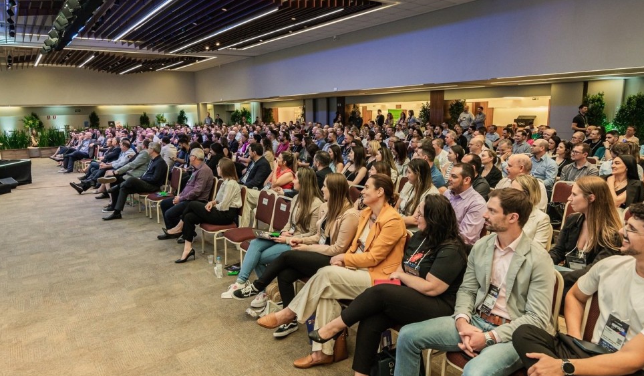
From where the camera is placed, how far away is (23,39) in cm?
1360

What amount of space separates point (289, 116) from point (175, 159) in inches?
608

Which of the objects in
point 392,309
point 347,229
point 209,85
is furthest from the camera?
point 209,85

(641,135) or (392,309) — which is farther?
(641,135)

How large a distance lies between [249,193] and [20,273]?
9.09ft

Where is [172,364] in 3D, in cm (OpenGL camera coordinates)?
(-107, -126, -297)

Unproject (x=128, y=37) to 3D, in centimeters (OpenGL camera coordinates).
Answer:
(-608, 472, -1340)

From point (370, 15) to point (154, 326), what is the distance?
10.6 meters

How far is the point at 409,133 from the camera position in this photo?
38.4 ft

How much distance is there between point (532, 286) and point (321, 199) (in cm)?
223

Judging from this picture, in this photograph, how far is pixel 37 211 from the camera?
317 inches

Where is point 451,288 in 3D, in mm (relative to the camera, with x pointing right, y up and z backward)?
(775, -601, -2509)

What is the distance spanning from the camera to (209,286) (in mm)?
4361

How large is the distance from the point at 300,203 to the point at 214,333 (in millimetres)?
1374

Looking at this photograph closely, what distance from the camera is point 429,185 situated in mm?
4237

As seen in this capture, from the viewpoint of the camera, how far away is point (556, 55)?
30.5 feet

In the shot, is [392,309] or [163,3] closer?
[392,309]

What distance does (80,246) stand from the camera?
5.82m

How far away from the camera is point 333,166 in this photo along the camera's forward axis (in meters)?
7.21

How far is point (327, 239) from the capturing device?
3594 millimetres

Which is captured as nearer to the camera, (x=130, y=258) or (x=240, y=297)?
(x=240, y=297)

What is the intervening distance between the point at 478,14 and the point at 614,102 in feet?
16.5

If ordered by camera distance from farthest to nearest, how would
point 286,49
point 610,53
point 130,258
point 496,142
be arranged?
point 286,49, point 496,142, point 610,53, point 130,258
